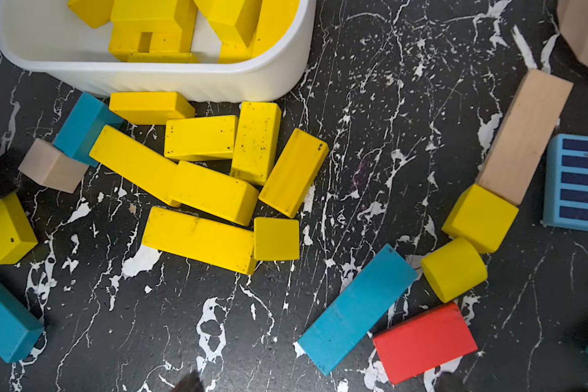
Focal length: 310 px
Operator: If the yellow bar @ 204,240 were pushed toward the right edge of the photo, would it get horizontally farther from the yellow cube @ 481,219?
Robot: No
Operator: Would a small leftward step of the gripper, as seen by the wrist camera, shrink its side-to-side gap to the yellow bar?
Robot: Yes
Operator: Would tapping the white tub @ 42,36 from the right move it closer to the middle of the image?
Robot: No
